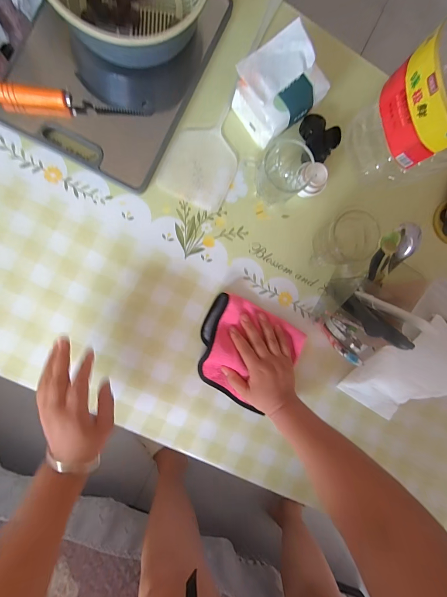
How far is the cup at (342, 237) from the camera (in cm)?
46.5
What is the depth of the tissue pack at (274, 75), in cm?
45.0
